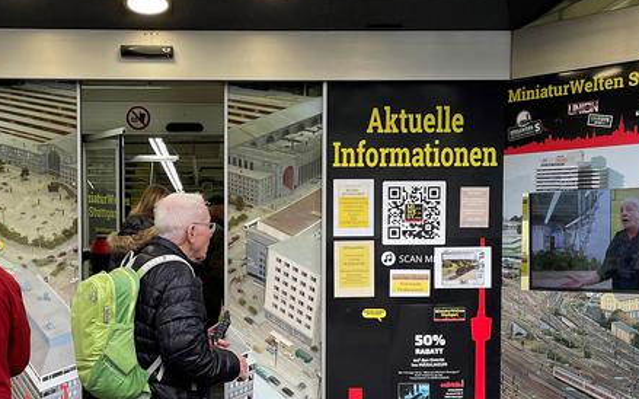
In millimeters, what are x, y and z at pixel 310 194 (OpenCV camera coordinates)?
(-63, -29, 5824)

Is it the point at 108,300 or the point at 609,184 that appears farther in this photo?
the point at 609,184

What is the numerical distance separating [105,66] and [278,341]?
6.76ft

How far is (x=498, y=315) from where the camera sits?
232 inches

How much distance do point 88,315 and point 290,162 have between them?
8.31 feet

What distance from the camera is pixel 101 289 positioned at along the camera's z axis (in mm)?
3514

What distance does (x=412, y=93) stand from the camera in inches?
233

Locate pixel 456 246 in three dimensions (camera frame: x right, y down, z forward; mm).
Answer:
(858, 308, 5893)

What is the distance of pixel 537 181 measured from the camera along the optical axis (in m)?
5.75

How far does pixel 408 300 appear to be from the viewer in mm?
5837

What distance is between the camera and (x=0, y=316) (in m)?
2.90

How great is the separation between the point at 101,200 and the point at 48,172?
2.32 feet

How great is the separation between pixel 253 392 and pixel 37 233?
173 centimetres

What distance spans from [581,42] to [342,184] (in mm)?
1596

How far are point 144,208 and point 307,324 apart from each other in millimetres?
1401

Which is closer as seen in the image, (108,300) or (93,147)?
(108,300)

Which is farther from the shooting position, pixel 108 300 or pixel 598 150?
pixel 598 150

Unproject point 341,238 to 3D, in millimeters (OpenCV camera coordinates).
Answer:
(132, 248, 5794)

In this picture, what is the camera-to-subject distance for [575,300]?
5530 mm

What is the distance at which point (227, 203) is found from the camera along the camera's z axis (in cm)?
574

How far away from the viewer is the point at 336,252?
19.0 feet
